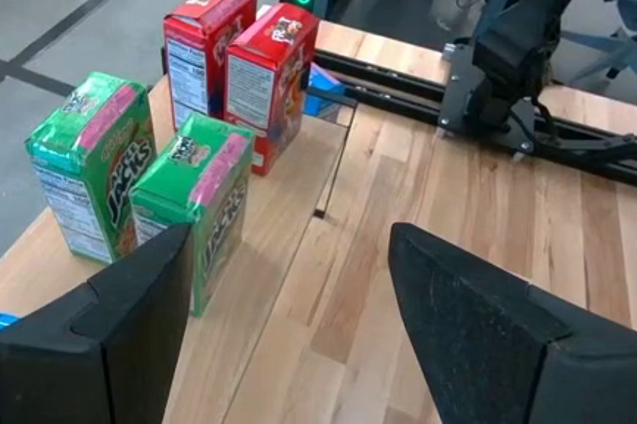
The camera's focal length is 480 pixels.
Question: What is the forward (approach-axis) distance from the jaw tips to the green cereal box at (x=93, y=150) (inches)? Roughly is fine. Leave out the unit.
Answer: 6

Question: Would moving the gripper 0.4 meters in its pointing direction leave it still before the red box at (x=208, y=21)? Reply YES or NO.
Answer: NO

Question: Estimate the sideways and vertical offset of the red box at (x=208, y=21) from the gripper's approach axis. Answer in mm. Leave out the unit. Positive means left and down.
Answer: (45, -34)

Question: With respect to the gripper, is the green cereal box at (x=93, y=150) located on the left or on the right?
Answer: left

